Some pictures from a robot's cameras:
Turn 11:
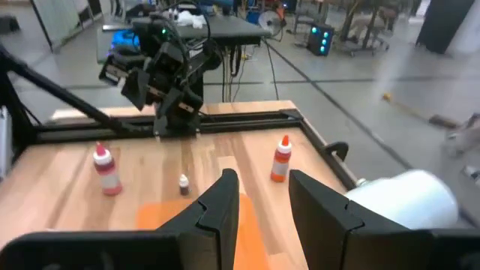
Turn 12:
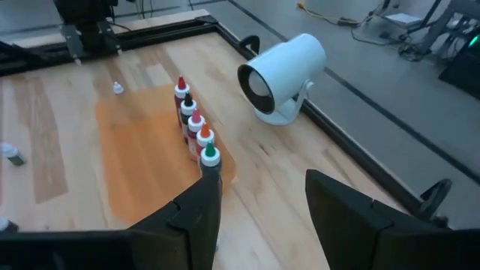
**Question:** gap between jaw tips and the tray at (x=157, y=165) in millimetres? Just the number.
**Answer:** 376

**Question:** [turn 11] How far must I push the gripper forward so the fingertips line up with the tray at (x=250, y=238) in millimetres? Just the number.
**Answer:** 238

